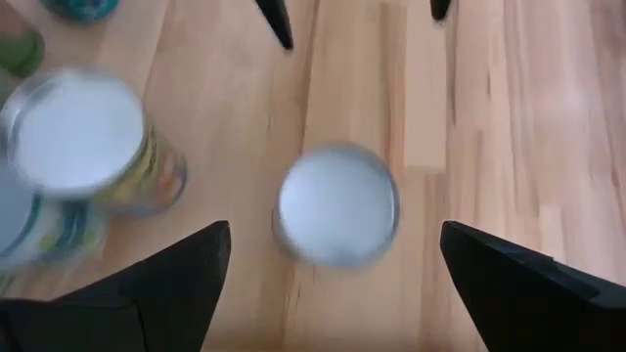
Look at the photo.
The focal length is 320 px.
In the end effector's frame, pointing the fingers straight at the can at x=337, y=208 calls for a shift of 0.4 centimetres to the right and 2.1 centimetres down.
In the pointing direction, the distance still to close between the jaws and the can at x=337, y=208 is 6.1 centimetres.
